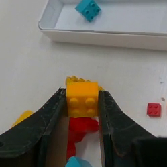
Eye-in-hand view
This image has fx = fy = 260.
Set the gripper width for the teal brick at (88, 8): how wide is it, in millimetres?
Probably around 38 millimetres.
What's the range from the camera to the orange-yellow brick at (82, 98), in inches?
Maybe 5.1 inches.
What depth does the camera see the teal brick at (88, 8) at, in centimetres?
It's roughly 45.0 centimetres from the lens.
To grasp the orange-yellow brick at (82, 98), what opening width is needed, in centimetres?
1.5 centimetres or so.
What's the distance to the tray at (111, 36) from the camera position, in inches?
I'd say 15.6 inches.
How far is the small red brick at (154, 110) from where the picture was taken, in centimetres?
34.9 centimetres.
